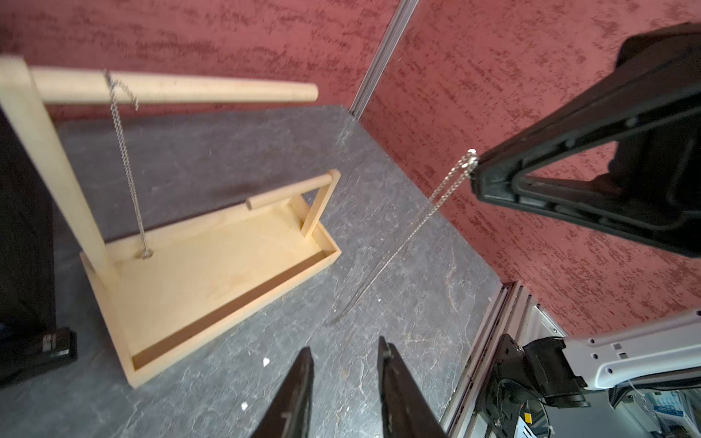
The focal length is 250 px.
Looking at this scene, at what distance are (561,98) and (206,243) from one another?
761mm

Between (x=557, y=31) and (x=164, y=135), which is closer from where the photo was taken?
(x=164, y=135)

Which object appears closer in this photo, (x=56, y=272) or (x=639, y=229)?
(x=639, y=229)

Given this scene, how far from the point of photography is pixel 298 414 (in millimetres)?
67

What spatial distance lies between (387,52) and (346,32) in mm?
173

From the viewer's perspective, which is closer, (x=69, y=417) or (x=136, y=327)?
(x=69, y=417)

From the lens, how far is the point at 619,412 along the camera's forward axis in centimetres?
57.7

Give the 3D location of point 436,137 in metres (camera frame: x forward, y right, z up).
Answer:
(0.746, 0.269, 0.228)

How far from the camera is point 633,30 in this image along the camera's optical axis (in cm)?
45.1

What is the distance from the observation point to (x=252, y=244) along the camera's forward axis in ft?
1.351

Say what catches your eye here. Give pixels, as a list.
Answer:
- chain necklace (417, 227)

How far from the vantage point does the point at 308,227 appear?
0.450 m

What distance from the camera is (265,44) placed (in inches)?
20.77

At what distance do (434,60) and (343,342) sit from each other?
0.714 m

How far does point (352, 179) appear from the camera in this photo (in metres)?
0.640

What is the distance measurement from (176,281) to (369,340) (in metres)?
0.299

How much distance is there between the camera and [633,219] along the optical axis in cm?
9.5

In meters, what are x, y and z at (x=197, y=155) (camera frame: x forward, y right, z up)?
(0.467, -0.284, 0.111)
